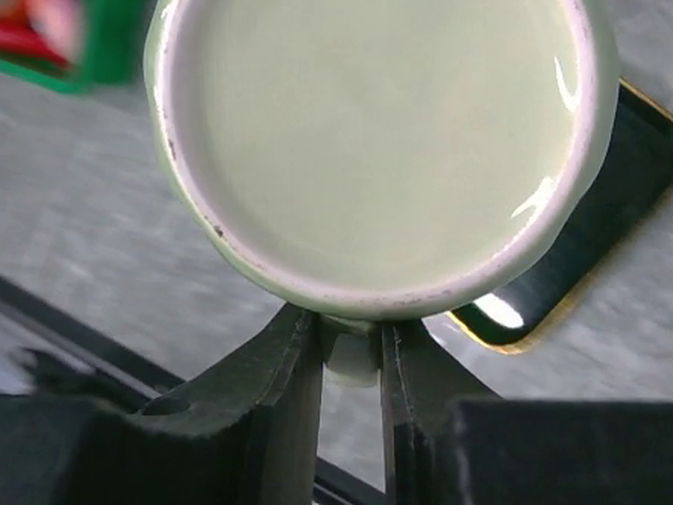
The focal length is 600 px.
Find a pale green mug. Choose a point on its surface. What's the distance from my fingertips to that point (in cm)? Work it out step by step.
Where the fingertips would meet: pixel (352, 298), depth: about 14.9 cm
Pale green mug: pixel (378, 91), depth: about 9.9 cm
Forward = object depth - fingertip depth = 9.9 - 14.9 = -5.0 cm
Right of the fingertips: about 0.6 cm
Down from the fingertips: about -4.0 cm
Straight-line distance = sqrt(forward^2 + right^2 + down^2) = sqrt((-5.0)^2 + 0.6^2 + (-4.0)^2) = 6.4 cm
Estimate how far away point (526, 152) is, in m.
0.101
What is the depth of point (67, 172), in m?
0.611
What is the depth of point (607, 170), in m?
0.368
